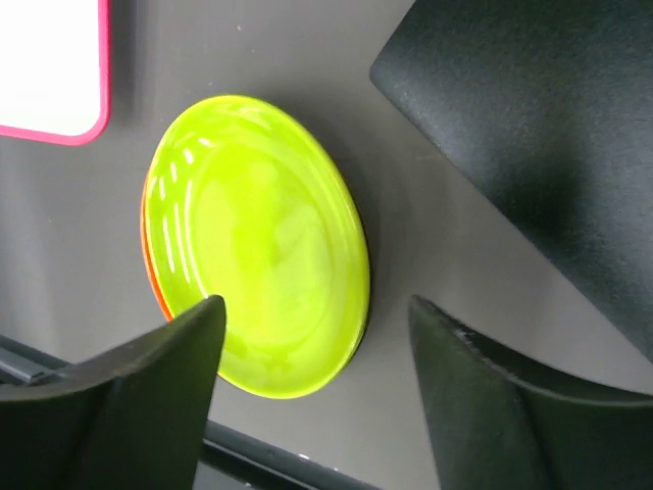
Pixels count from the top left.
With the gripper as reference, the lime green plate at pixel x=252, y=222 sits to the left.
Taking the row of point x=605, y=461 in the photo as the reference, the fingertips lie above it.
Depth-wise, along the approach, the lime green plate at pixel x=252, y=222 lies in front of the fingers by 6.9 cm.
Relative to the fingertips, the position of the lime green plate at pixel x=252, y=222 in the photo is higher.
